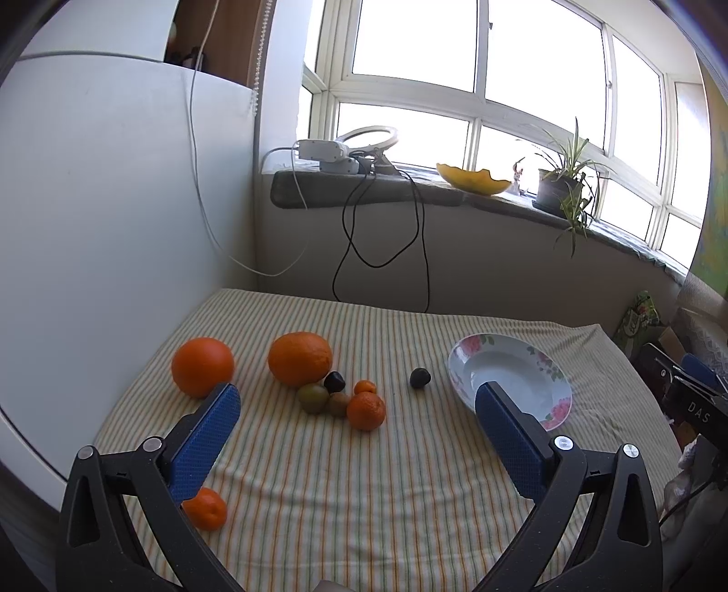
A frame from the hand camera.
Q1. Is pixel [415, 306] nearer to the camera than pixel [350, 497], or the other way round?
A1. Pixel [350, 497]

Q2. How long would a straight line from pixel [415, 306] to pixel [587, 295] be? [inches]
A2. 21.4 inches

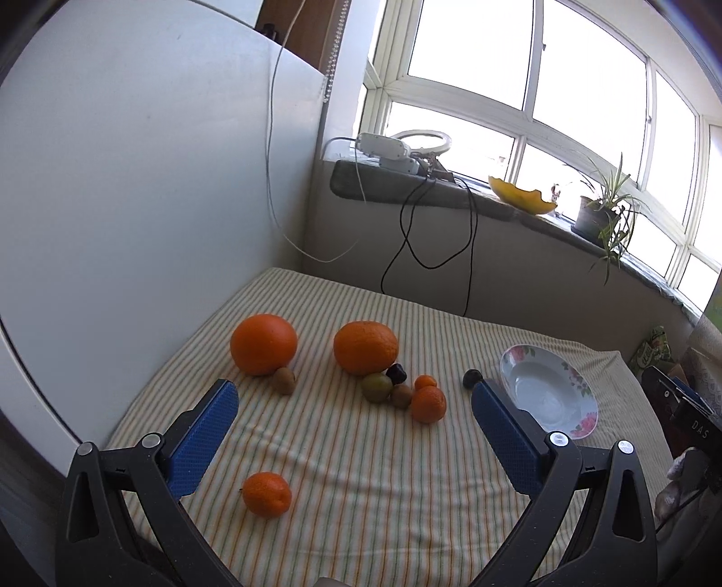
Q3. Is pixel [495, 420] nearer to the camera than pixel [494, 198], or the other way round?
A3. Pixel [495, 420]

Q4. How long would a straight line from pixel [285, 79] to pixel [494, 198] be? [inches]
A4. 20.1 inches

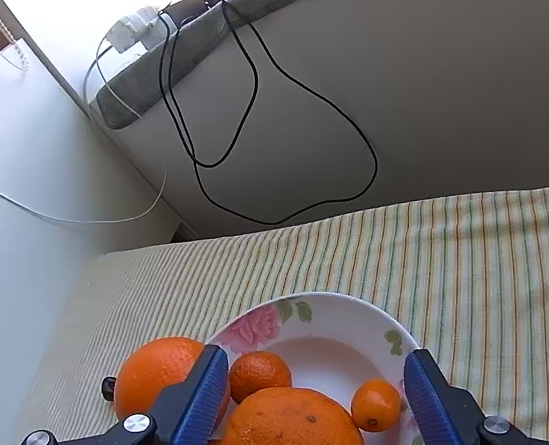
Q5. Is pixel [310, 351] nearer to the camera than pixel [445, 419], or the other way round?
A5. Pixel [445, 419]

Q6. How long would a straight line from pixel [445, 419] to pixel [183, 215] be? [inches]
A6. 26.9 inches

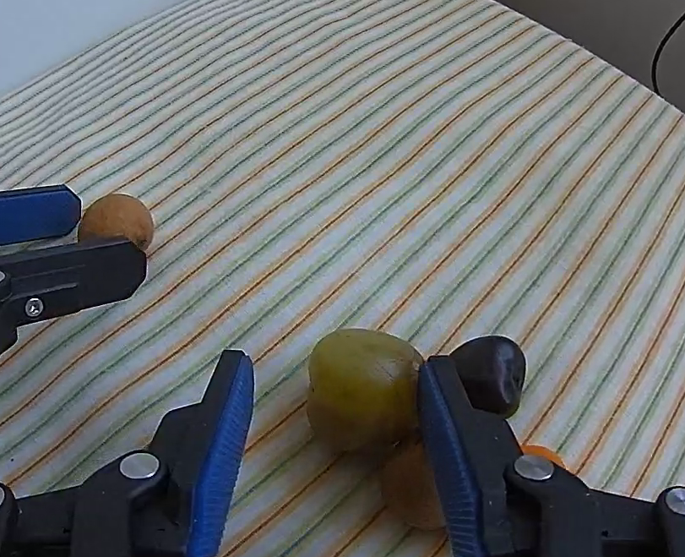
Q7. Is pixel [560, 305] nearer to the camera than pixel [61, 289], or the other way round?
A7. Pixel [61, 289]

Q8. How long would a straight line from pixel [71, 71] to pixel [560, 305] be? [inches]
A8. 10.0 inches

